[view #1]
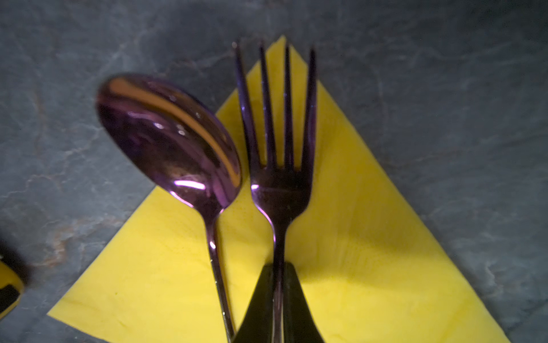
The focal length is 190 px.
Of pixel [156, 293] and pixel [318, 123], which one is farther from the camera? pixel [156, 293]
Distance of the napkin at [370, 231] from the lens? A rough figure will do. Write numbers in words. eight centimetres
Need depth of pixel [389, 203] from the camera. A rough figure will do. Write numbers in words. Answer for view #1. seven centimetres
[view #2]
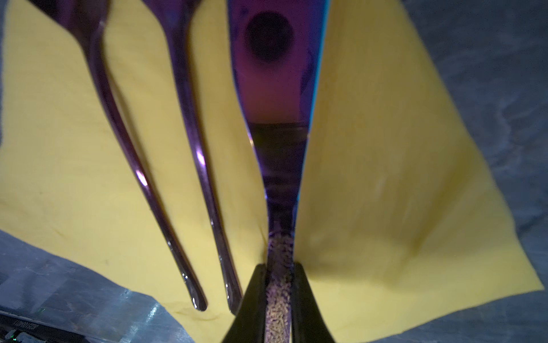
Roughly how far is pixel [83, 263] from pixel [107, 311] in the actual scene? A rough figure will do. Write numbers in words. eleven centimetres
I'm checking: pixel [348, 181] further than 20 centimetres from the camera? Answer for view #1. no
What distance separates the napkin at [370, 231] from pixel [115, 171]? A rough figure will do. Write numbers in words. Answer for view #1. eleven centimetres
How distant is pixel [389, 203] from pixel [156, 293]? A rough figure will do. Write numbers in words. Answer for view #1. fourteen centimetres
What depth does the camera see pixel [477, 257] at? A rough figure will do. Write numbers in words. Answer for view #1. eight centimetres
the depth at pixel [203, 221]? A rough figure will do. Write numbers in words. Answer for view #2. nine centimetres
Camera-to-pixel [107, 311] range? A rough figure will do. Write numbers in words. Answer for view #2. nineteen centimetres
